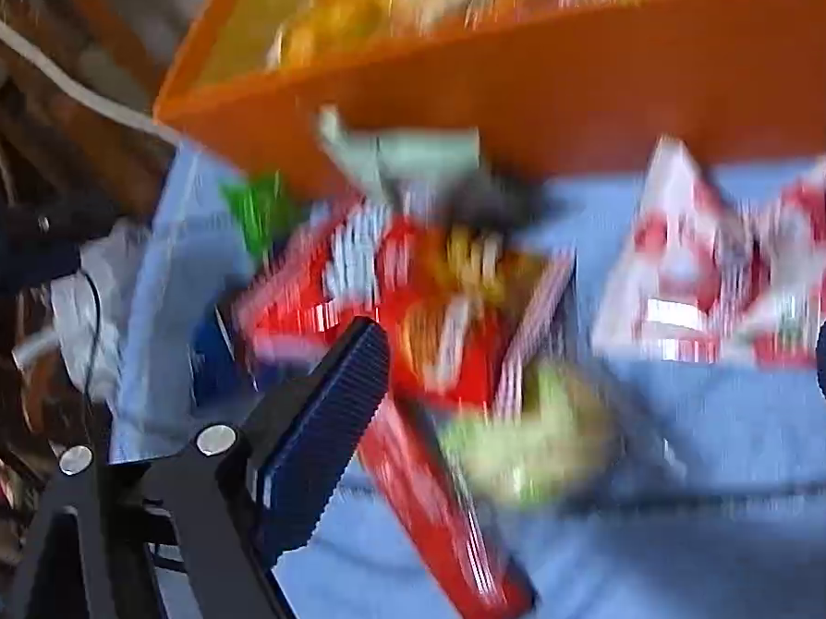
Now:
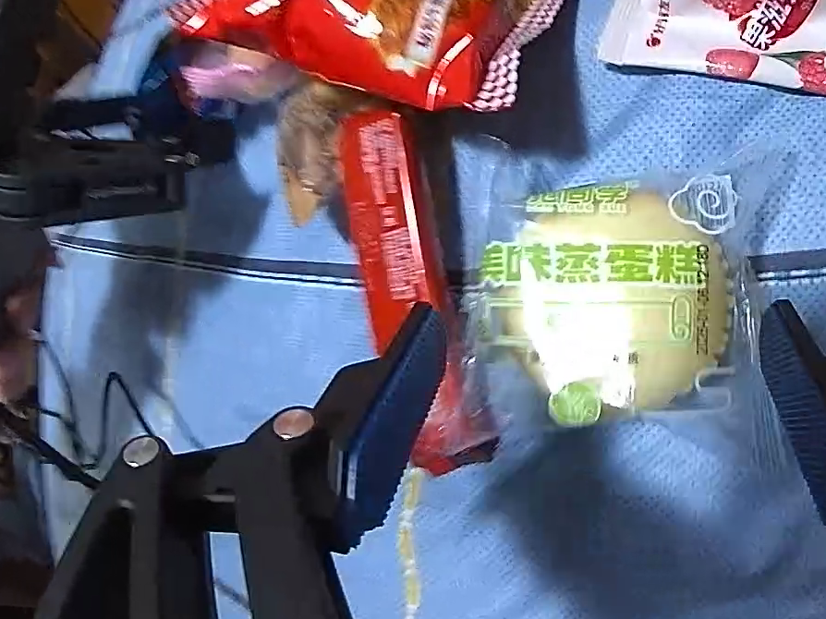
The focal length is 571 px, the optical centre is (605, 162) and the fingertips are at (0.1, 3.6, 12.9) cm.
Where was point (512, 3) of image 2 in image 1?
[516, 307]
